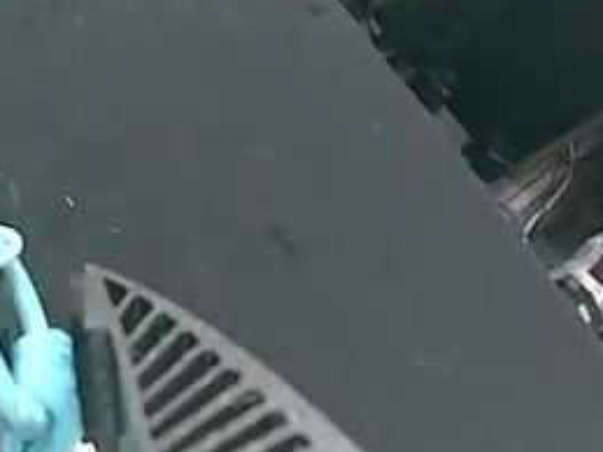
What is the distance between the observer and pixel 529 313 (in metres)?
0.466

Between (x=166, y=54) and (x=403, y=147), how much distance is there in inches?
4.67

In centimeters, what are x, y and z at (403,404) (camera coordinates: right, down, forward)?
(3.5, 6.3, 40.0)

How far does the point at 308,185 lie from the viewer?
41.7 centimetres

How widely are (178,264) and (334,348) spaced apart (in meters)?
0.067

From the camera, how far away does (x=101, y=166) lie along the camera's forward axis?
14.00 inches

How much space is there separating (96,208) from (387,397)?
127mm

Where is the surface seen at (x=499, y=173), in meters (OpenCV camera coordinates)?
(0.253, -0.071, 1.441)

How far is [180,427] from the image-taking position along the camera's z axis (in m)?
0.104

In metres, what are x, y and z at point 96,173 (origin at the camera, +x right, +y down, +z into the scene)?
(-0.069, -0.017, 0.353)

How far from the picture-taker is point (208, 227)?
0.376m

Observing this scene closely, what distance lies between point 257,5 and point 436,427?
180mm

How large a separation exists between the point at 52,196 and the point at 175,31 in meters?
0.101

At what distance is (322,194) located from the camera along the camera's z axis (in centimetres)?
41.9

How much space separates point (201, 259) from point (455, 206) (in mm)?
141

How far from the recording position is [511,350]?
1.470 feet

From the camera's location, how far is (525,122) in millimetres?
1411

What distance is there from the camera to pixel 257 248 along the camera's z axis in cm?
38.7
